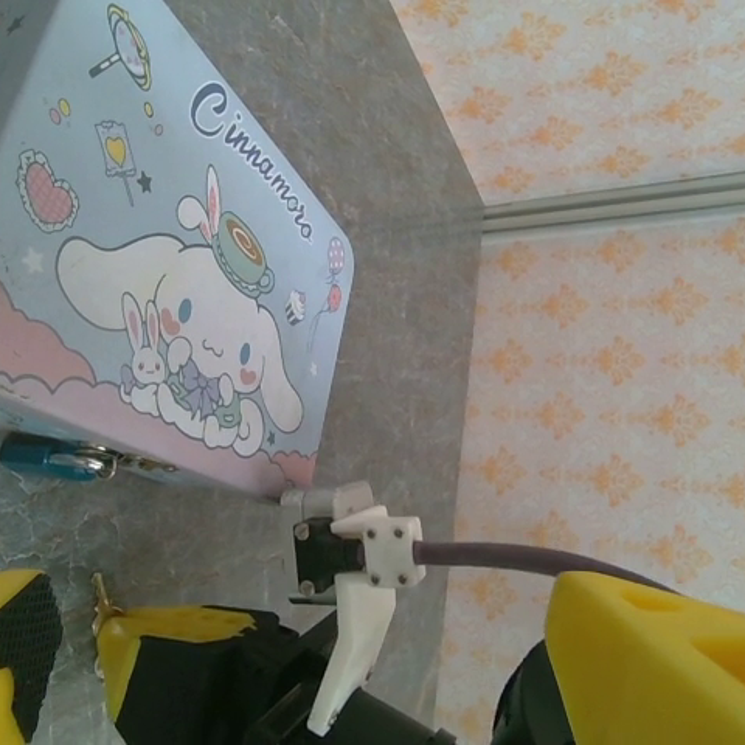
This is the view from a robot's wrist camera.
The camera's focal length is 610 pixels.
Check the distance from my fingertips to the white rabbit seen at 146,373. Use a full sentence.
Distance from the claw tips to the white rabbit seen at 146,373 is estimated at 4.1 inches.
